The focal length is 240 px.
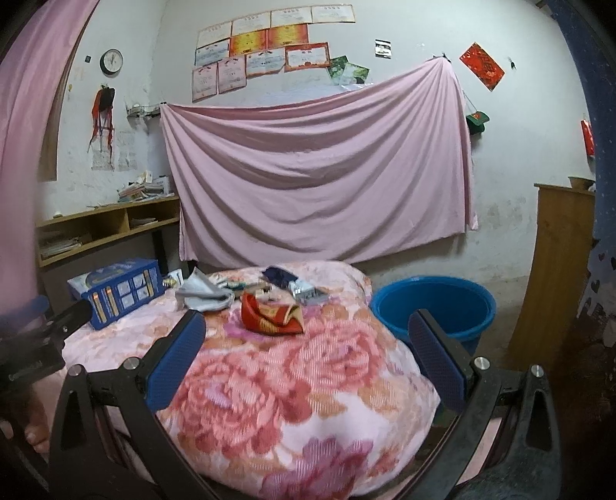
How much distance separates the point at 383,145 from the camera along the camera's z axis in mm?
1167

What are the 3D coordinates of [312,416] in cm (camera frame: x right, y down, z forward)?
(0.7, 13.7, 15.3)

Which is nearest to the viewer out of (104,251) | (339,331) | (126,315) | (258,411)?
(258,411)

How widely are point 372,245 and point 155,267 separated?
1.102 m

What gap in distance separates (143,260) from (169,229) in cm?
124.7

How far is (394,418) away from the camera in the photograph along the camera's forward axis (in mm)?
156

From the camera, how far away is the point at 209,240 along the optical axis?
52.56 inches

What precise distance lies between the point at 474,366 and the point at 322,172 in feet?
4.118

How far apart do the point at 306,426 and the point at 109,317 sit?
0.379m

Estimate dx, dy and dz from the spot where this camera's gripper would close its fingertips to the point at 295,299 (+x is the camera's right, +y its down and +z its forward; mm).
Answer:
(-15, 56, 266)

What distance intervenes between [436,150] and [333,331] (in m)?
1.261

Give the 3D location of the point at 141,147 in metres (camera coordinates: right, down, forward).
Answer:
(-1.179, -0.706, 1.313)

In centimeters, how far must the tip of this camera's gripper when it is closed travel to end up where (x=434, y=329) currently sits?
7.1

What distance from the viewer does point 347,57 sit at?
3.573 ft

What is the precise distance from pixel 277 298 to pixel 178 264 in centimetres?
144.1

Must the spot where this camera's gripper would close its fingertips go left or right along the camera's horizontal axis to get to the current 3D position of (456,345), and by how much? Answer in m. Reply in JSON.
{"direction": "right", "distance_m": 0.055}

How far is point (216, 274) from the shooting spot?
556mm

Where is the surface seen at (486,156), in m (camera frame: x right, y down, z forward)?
(1.173, -0.571, 1.103)

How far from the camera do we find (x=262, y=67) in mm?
1167

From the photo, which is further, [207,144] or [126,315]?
[207,144]

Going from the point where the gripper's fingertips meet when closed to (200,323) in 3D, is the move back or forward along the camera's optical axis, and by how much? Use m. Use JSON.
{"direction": "back", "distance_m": 0.031}

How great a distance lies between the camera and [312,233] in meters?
1.296

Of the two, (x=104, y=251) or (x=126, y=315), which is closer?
(x=126, y=315)

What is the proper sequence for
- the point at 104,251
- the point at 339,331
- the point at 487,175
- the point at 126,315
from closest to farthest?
the point at 339,331, the point at 126,315, the point at 104,251, the point at 487,175

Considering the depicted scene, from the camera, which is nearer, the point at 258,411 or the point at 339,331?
the point at 258,411

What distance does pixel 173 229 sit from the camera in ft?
4.896

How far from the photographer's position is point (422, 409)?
6.90 inches
